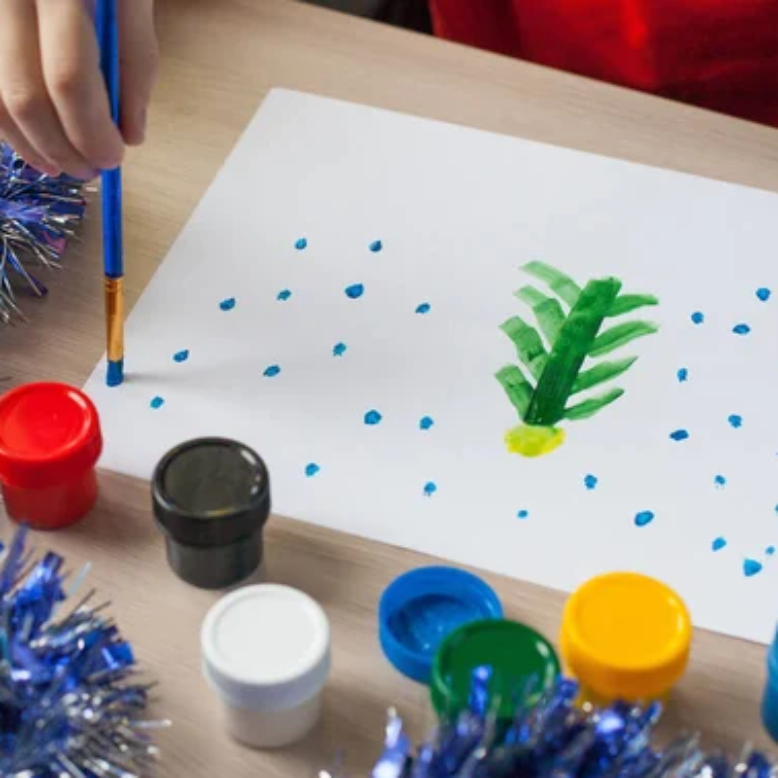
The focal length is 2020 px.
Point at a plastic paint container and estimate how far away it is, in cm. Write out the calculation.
Location: (268, 663)
Edges: (262, 585), (274, 748)
Apparent span = √((274 − 262)² + (748 − 585)²) = 163 px
True span ≈ 4.2 cm
Distance = focal length × true span ÷ apparent span = 2020 × 4.2 ÷ 163 = 52.0 cm
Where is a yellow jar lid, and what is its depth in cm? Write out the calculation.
Location: (626, 637)
Edges: (567, 604), (686, 667)
Apparent span = √((686 − 567)² + (667 − 604)²) = 135 px
True span ≈ 3.5 cm
Distance = focal length × true span ÷ apparent span = 2020 × 3.5 ÷ 135 = 52.4 cm
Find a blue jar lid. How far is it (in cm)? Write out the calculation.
Location: (431, 614)
Edges: (383, 651), (476, 577)
Apparent span = √((476 − 383)² + (651 − 577)²) = 119 px
True span ≈ 3.2 cm
Distance = focal length × true span ÷ apparent span = 2020 × 3.2 ÷ 119 = 54.3 cm
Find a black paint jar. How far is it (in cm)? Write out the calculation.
Location: (213, 511)
Edges: (206, 439), (217, 587)
Apparent span = √((217 − 206)² + (587 − 439)²) = 148 px
True span ≈ 4.1 cm
Distance = focal length × true span ÷ apparent span = 2020 × 4.1 ÷ 148 = 56.0 cm
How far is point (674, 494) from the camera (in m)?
0.585
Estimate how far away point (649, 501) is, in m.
0.584
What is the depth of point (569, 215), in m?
0.675
